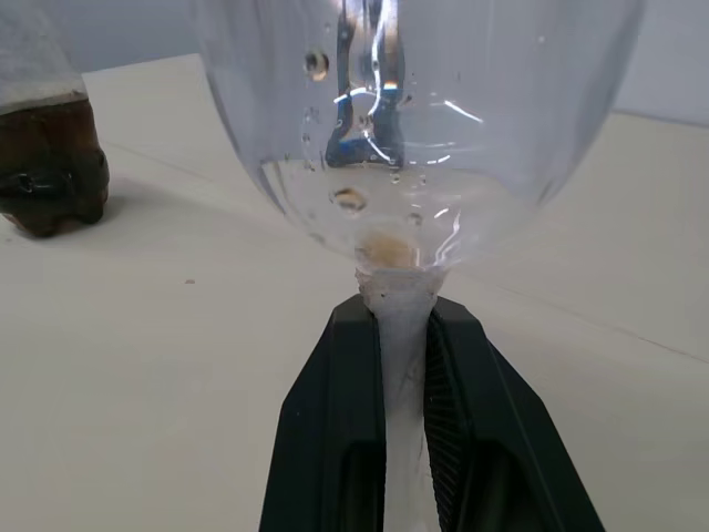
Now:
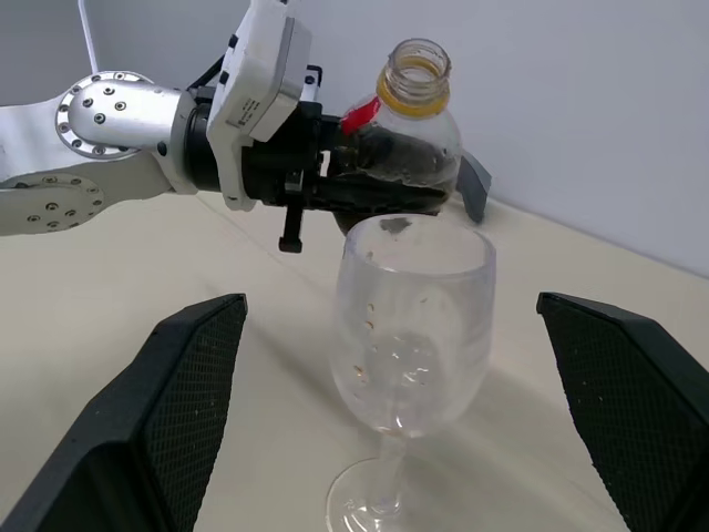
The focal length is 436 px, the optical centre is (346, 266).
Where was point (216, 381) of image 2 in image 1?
on the gripper
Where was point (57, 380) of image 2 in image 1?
out of view
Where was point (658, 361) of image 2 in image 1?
on the gripper
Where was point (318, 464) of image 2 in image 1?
[245, 437]
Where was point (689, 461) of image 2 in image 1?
on the gripper
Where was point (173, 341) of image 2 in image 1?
on the gripper
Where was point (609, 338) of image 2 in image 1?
on the gripper
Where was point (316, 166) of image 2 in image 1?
out of view
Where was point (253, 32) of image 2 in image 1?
out of view
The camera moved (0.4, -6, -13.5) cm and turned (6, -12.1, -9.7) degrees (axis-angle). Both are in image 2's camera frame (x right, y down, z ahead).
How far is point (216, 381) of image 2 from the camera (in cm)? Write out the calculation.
Same point in image 1: it moves with the camera, so can't triangulate
Estimated depth ≈ 8.2 cm
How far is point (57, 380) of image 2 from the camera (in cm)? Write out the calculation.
Same point in image 1: out of view, so can't triangulate
Estimated depth ≈ 33.4 cm
